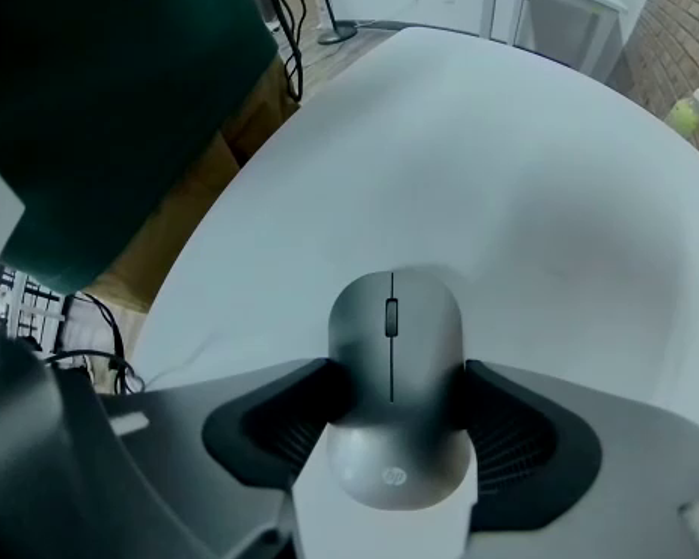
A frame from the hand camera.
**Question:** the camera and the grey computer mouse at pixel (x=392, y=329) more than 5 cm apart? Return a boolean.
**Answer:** true

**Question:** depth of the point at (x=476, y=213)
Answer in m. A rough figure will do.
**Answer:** about 0.11 m

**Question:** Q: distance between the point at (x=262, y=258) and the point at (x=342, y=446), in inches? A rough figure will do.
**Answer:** about 4 in

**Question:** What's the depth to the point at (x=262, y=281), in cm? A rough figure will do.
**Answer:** about 14 cm

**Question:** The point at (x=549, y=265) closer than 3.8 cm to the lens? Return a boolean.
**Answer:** false

